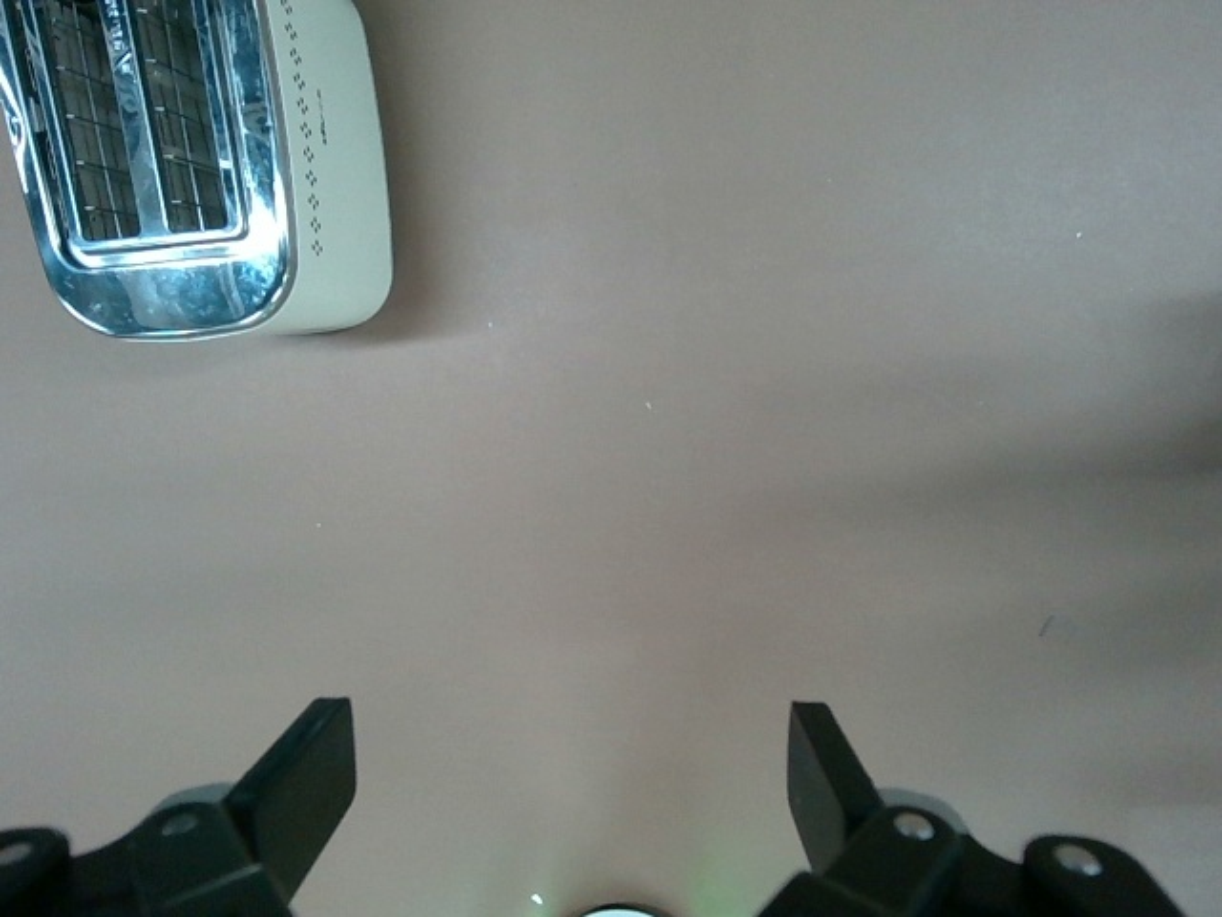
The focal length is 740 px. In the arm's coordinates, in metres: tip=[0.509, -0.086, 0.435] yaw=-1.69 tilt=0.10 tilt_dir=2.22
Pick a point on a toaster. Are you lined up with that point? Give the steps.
Toaster: pixel (197, 138)
Where the gripper would land: (645, 456)
Offset right in the picture: about -0.253 m
Offset up in the picture: about 0.212 m
Picture right, in the arm's axes = (cos(yaw), sin(yaw)) = (cos(-1.69), sin(-1.69)) = (-0.119, -0.993)
Picture up, in the arm's axes = (-sin(yaw), cos(yaw)) = (0.993, -0.119)
Move = offset right * picture right + offset up * picture up = -0.253 * (-0.119, -0.993) + 0.212 * (0.993, -0.119) = (0.241, 0.226) m
Goal = tip + move = (0.509, -0.086) + (0.241, 0.226) = (0.750, 0.140) m
Distance to move = sqrt(0.241^2 + 0.226^2) = 0.330 m
Lined up (within 0.02 m)? 0.330 >= 0.02, so no
